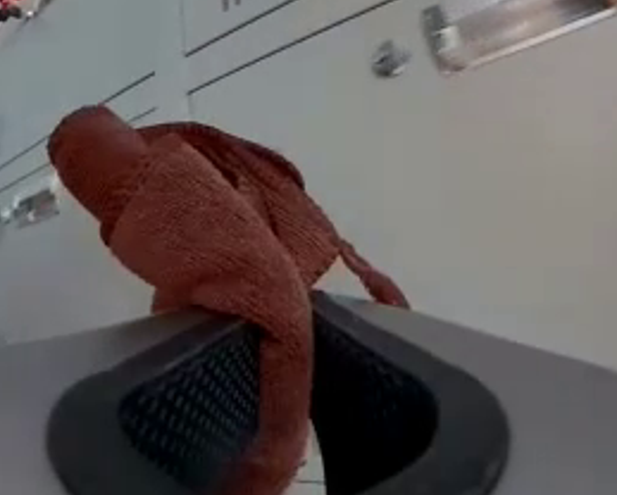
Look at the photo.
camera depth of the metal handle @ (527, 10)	13.7 centimeters
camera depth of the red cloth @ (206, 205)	10.0 centimeters
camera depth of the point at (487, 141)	15.7 centimeters
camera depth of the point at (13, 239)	35.9 centimeters
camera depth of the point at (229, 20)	21.0 centimeters
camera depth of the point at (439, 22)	15.6 centimeters
